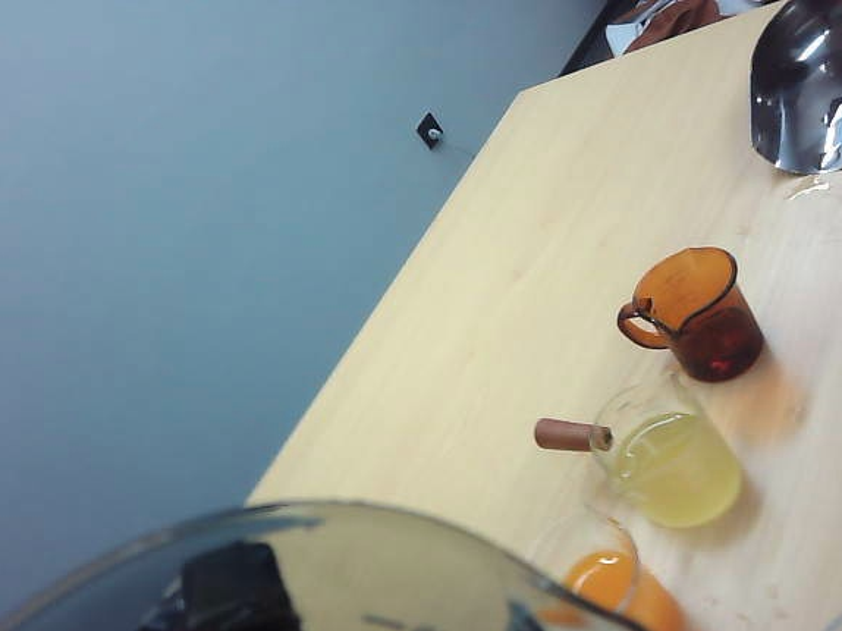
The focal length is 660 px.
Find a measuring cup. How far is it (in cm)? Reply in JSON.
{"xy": [687, 297], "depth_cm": 40.6}
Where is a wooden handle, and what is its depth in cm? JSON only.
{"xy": [553, 433], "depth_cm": 39.4}
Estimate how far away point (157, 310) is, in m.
1.604
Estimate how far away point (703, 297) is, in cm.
39.2
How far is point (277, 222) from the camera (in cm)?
180.6
